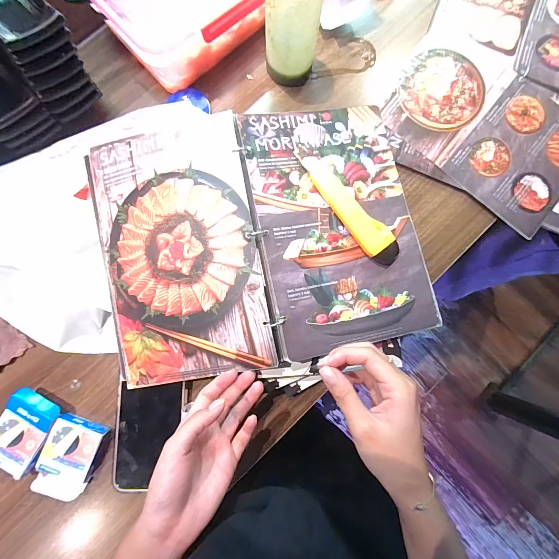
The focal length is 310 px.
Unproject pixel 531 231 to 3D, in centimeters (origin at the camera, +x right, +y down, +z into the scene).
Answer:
(34.5, -6.6, 42.5)

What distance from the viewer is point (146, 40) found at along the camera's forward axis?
14.01 inches

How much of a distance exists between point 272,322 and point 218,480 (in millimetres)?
158

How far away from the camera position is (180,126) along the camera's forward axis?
383mm

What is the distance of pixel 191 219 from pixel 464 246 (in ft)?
1.21

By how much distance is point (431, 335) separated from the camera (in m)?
1.27

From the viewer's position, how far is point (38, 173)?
0.38m

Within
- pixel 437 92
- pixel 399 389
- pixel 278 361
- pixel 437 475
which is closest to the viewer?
pixel 399 389

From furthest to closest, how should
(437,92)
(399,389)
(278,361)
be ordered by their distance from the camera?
(437,92) > (278,361) > (399,389)

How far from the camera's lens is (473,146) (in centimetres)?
43.8

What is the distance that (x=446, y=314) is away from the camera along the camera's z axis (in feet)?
4.42

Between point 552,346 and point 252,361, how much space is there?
4.994 feet

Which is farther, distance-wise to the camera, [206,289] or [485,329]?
[485,329]

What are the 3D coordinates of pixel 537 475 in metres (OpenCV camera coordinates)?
(1.009, 0.769, 1.219)

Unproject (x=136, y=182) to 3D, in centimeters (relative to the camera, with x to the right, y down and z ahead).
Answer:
(-17.3, -11.7, 37.6)

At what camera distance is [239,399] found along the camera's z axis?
1.143 ft

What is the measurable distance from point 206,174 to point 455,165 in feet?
1.12

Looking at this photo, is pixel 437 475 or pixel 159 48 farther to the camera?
pixel 437 475

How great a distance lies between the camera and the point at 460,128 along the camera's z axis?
0.44 m

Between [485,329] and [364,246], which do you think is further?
[485,329]

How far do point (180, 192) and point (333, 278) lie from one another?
0.673 feet

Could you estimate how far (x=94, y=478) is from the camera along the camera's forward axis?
378 millimetres

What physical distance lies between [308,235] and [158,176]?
0.19 meters
